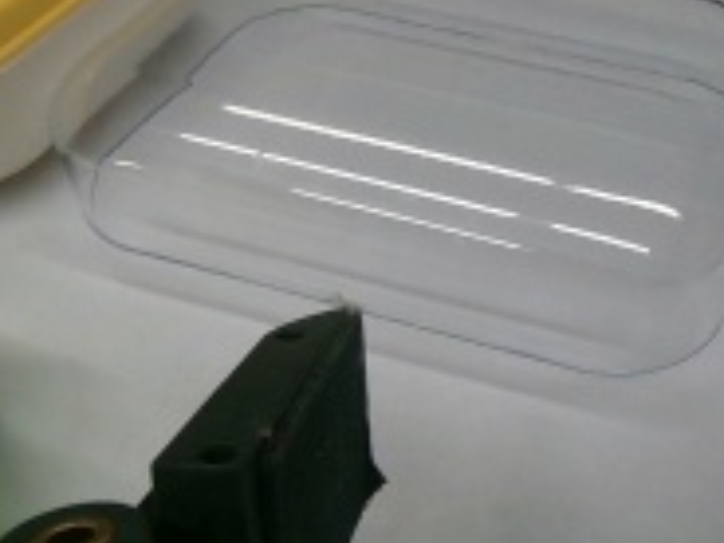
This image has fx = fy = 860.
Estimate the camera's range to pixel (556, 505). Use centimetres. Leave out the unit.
12.6
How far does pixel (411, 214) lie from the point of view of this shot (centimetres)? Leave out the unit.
17.5
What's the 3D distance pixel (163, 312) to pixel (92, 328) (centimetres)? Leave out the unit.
1.2
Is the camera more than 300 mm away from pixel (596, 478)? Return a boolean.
False
